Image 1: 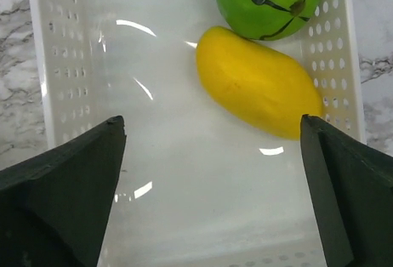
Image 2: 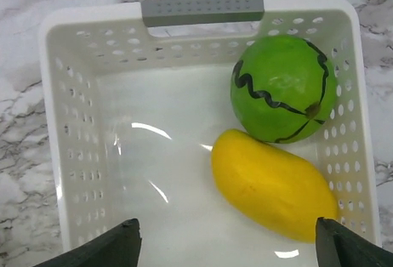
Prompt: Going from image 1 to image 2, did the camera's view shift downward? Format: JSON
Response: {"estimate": "no"}

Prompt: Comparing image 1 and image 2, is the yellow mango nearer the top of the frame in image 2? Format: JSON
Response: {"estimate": "no"}

